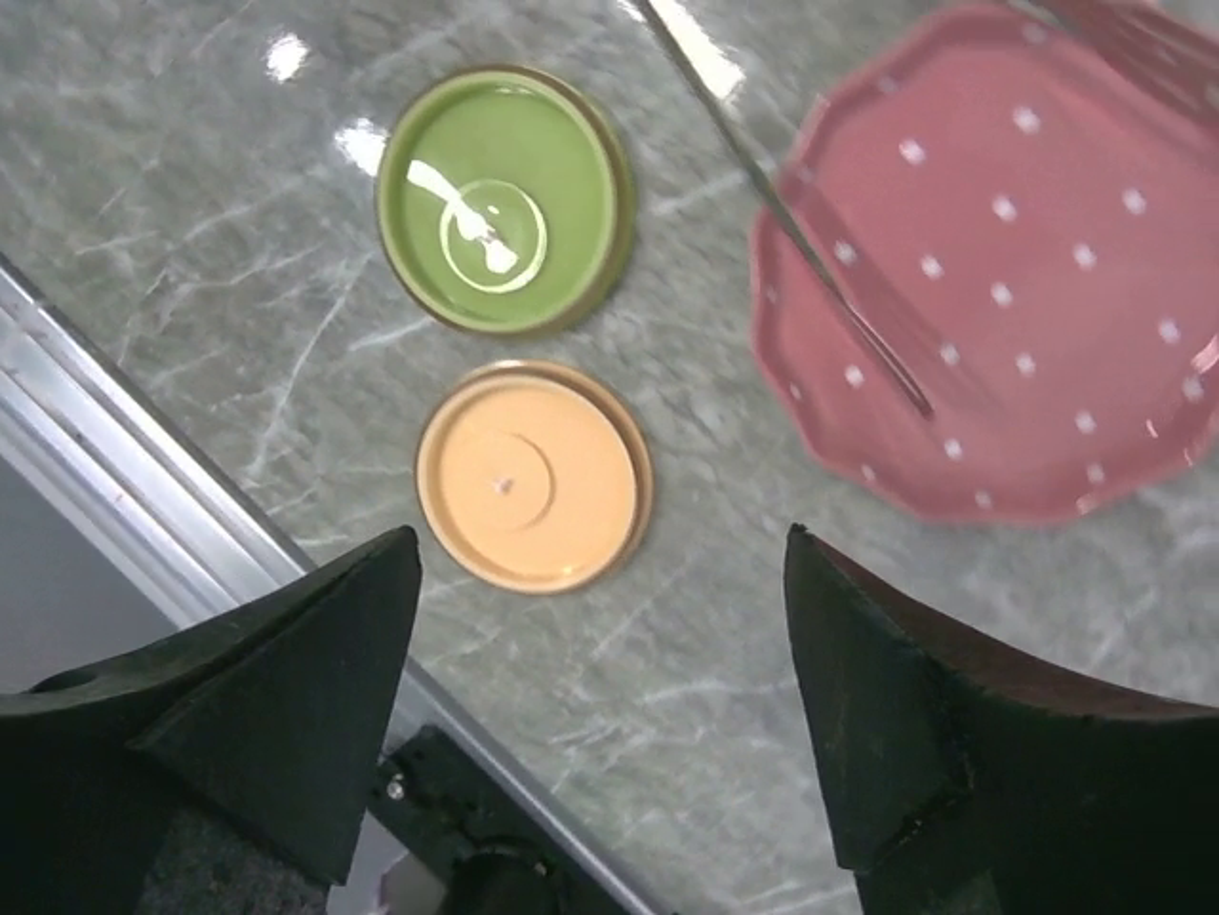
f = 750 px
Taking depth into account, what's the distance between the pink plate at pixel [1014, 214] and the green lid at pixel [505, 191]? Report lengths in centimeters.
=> Best guess: 20.3 cm.
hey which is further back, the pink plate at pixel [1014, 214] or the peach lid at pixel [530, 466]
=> The peach lid is deeper.
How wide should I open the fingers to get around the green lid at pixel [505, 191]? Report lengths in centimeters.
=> Around 11.1 cm across.
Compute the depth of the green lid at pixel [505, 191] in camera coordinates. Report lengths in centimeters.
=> 31.6 cm from the camera.
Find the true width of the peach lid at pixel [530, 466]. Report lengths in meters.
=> 0.111 m or so.
